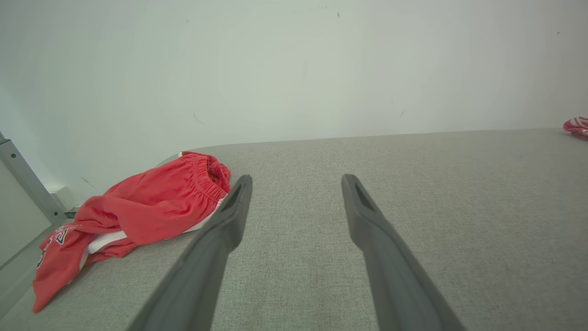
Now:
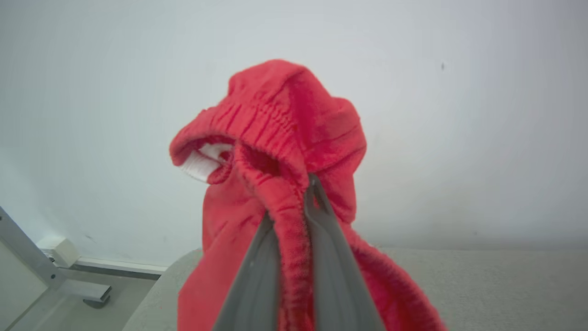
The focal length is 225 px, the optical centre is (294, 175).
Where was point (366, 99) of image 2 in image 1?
[294, 32]
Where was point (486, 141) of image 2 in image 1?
[377, 56]
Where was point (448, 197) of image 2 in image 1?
[362, 103]
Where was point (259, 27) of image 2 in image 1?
out of view
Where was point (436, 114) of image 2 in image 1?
[341, 39]
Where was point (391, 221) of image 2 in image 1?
[327, 127]
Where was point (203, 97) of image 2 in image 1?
[184, 40]
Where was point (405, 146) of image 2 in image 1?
[325, 65]
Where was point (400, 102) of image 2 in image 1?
[316, 32]
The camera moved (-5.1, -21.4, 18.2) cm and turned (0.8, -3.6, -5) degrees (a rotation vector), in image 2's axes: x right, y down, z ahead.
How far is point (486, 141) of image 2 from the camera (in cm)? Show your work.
In image 1: (377, 56)
Lens distortion: too large to triangulate
Depth ~ 36.4 cm
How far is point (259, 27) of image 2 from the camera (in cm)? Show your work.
In image 1: out of view, so can't triangulate
Depth ~ 32.6 cm
